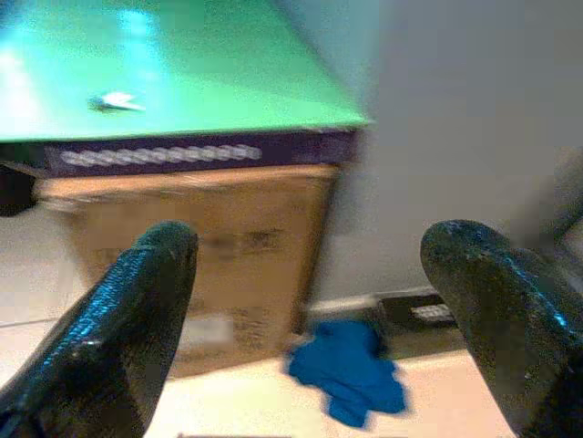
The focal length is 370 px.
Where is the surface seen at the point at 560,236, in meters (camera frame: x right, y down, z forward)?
(0.583, 0.047, 0.786)

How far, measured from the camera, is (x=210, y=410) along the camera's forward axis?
0.693 m

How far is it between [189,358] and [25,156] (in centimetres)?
45.0

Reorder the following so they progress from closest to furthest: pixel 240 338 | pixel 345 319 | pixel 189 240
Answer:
pixel 189 240 < pixel 240 338 < pixel 345 319

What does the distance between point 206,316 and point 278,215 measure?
0.224 metres

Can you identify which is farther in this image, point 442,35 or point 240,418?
point 240,418

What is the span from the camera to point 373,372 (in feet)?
2.454

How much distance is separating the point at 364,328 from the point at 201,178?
549 mm

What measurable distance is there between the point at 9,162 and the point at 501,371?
43.9 cm

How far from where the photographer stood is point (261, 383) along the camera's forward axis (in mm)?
743

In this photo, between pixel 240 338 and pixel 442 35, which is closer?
pixel 442 35

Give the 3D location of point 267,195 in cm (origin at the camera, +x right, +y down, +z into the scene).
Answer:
(-2.8, -2.3, 43.6)

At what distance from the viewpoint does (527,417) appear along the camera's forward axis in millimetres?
68

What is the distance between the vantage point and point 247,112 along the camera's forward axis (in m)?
0.426

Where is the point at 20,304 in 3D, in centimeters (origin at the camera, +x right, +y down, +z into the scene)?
(-59.0, 19.5, 80.0)

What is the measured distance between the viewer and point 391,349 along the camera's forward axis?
0.750 meters

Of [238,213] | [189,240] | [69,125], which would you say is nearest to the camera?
[189,240]

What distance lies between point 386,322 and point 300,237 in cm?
35.9

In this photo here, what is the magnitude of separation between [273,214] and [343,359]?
0.432 meters

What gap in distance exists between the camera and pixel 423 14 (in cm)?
39.4

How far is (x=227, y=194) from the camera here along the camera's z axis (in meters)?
0.419

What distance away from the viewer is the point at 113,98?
0.414 metres

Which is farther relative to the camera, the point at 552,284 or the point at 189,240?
the point at 189,240
